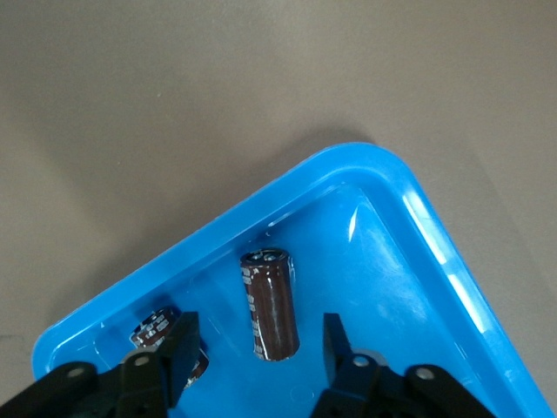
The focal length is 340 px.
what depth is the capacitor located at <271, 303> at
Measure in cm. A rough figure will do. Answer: 19 cm
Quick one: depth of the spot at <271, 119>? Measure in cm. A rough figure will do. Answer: 20 cm
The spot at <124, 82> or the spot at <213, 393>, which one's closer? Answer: The spot at <124, 82>
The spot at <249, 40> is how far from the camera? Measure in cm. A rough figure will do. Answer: 19 cm
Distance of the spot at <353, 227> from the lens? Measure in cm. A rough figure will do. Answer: 21 cm
